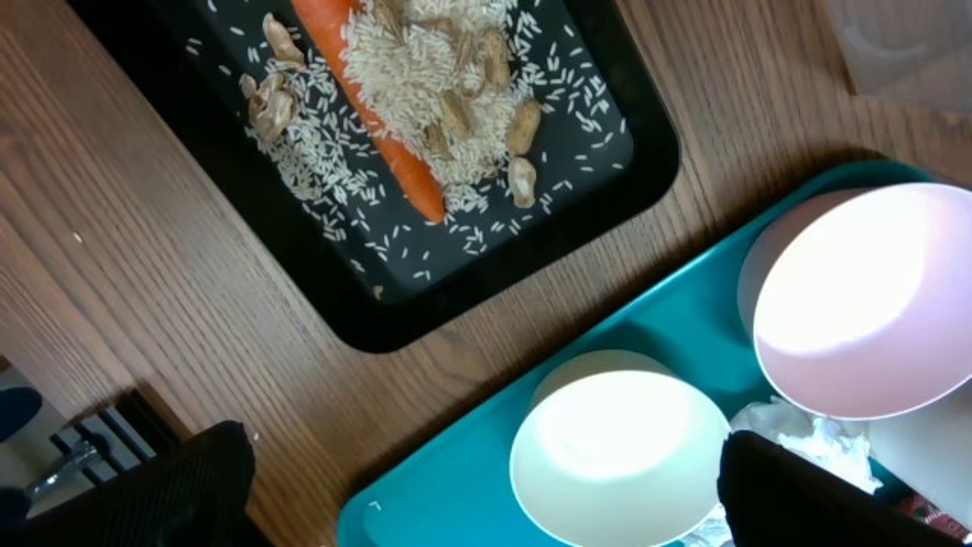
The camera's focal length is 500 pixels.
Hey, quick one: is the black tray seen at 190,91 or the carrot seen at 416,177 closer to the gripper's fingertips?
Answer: The carrot.
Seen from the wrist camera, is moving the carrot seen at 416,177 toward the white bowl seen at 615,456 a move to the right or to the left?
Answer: Right.
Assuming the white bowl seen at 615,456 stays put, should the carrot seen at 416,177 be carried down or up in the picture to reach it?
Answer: Down.
